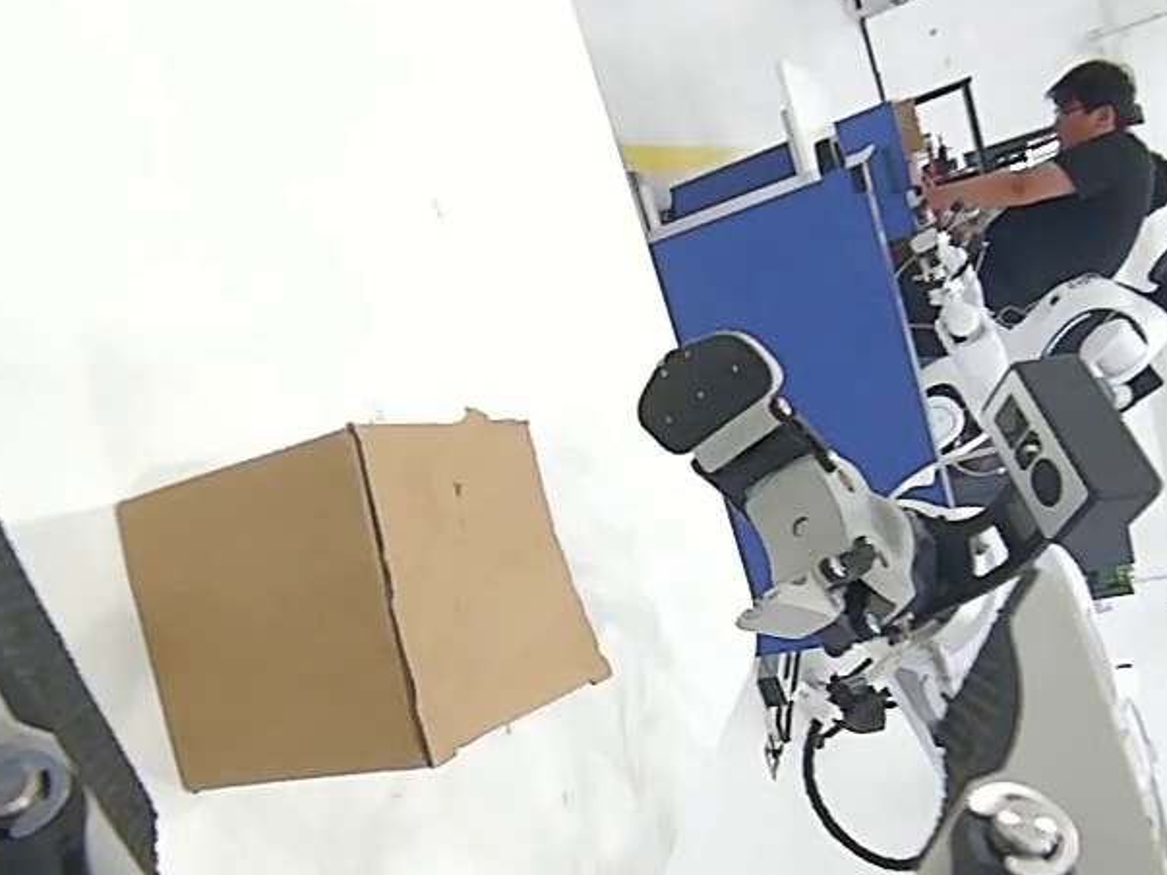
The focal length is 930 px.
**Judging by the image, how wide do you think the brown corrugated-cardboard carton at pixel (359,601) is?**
0.079 metres

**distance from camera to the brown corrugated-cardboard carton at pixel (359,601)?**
0.213 metres

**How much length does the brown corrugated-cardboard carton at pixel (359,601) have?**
0.114 metres

